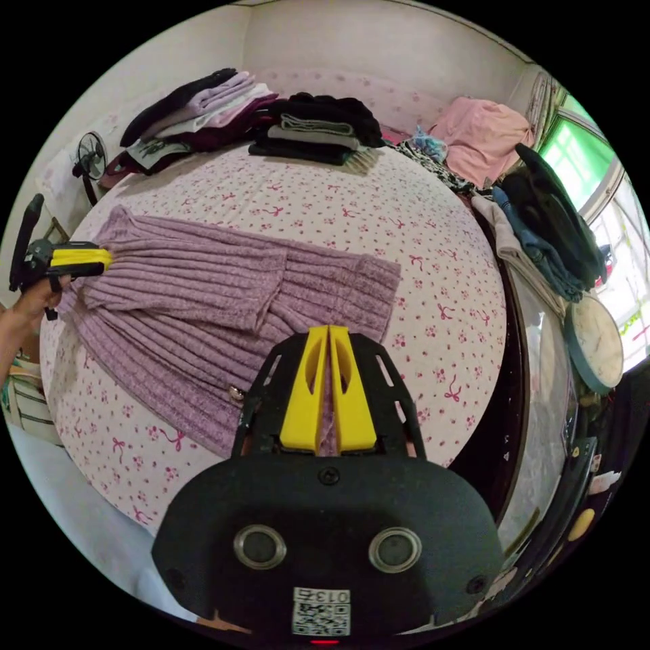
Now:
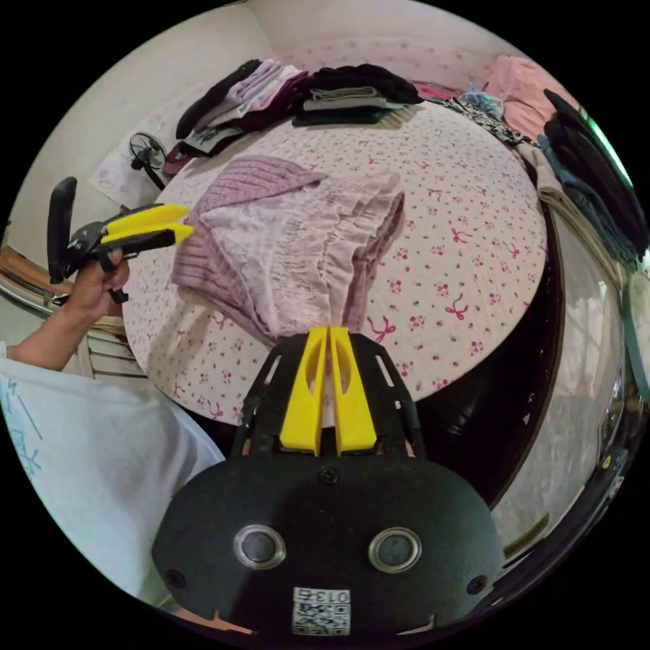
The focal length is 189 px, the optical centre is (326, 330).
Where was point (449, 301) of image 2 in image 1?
[446, 386]
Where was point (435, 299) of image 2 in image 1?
[435, 387]
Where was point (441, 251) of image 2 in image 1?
[433, 332]
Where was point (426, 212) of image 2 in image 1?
[413, 286]
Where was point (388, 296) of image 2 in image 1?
hidden
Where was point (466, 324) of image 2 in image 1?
[460, 404]
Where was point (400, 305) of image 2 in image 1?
hidden
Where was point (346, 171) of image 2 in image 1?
[319, 223]
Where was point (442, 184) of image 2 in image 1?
[420, 249]
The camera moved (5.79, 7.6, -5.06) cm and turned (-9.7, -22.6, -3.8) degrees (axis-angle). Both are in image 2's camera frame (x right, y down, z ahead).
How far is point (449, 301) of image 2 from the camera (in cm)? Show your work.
Same point in image 1: (446, 386)
Lens distortion: too large to triangulate
Depth by eye ≈ 17.4 cm
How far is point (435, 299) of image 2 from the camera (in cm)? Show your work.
Same point in image 1: (435, 387)
Lens distortion: too large to triangulate
Depth by eye ≈ 17.8 cm
